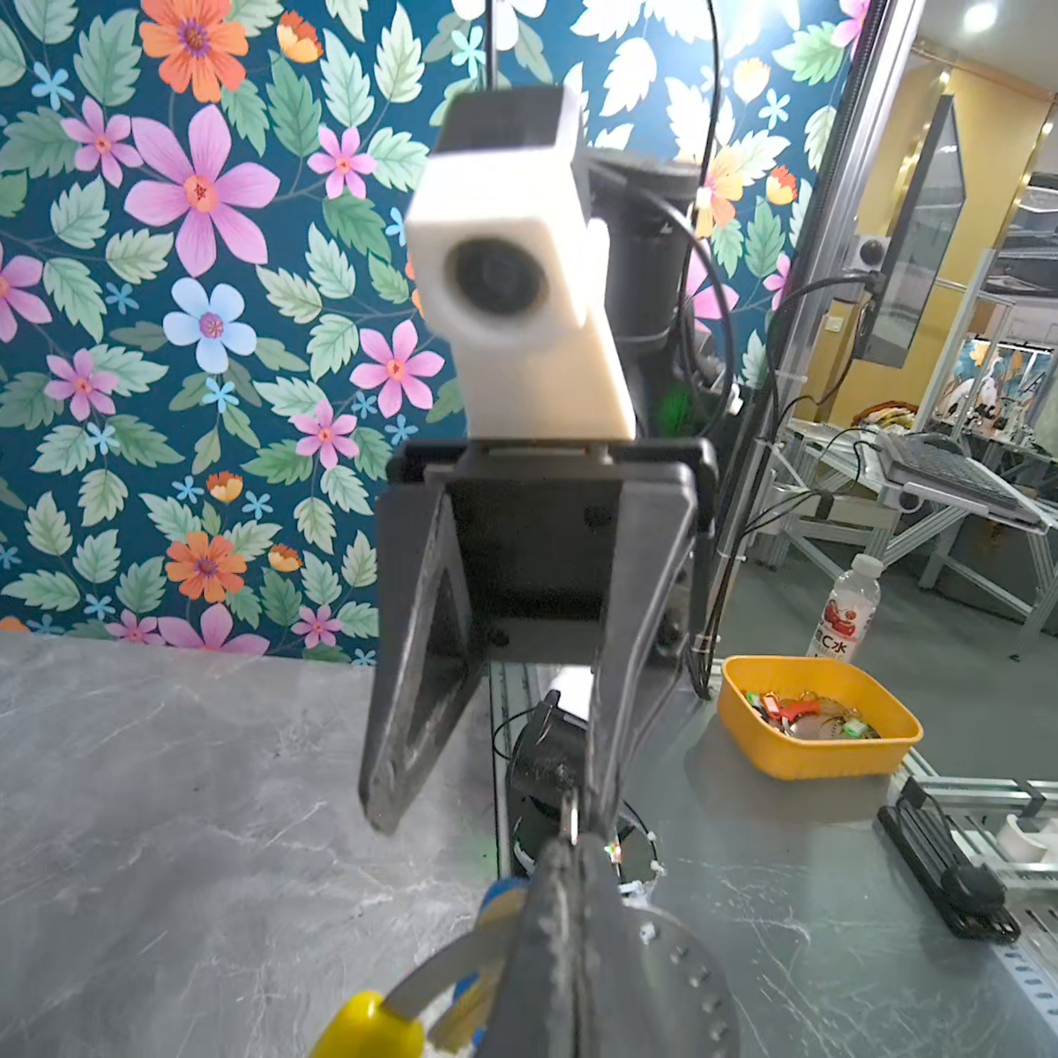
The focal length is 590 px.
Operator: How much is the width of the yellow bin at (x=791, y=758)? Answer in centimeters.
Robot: Approximately 25.7cm.
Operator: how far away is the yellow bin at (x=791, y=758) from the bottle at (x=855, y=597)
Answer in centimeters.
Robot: Approximately 30.2cm.
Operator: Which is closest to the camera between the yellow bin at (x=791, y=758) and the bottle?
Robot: The yellow bin.
